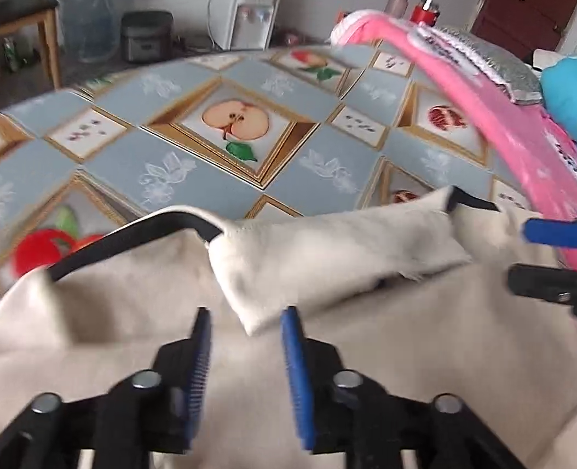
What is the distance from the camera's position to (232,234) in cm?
19.1

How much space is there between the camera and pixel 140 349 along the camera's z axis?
154mm

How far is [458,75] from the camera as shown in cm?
52.5

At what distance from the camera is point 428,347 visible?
20.1 cm

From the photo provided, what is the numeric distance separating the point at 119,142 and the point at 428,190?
0.309 meters

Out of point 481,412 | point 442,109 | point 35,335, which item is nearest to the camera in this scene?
point 35,335

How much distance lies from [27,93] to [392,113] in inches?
54.17

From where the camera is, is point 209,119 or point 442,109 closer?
point 209,119

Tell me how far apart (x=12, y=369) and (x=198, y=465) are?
0.349 feet

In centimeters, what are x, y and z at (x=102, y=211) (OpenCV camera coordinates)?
(-13.4, -1.7, 21.8)

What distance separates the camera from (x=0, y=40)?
89.3cm

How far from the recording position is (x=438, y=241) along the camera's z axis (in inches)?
9.85

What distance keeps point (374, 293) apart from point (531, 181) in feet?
1.249

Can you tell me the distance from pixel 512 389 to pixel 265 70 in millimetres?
440

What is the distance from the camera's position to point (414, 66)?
494 millimetres

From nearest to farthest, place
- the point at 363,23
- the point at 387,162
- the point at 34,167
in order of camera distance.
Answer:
the point at 34,167, the point at 387,162, the point at 363,23

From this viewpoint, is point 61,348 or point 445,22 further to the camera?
point 445,22

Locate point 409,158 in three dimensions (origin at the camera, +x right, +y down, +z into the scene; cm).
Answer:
(14.1, -8.6, 36.4)

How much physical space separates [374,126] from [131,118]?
0.276m

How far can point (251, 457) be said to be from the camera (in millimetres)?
140

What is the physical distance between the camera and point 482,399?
0.185 metres

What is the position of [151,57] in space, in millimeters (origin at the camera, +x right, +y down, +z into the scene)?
(-580, -782, 1241)

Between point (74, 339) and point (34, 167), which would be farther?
point (34, 167)
